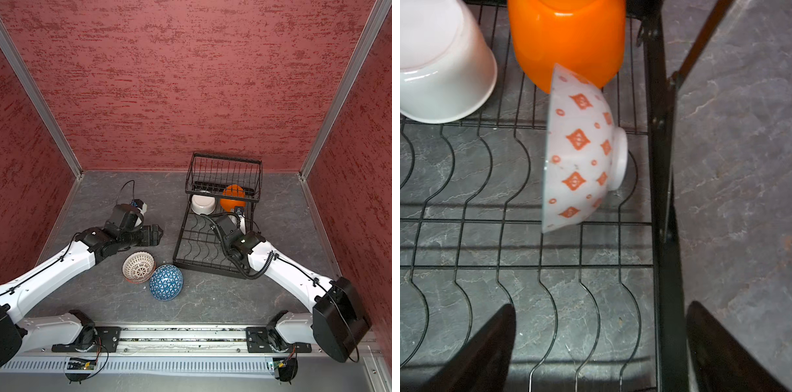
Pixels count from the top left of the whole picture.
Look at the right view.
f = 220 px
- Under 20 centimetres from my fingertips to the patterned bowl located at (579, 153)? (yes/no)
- yes
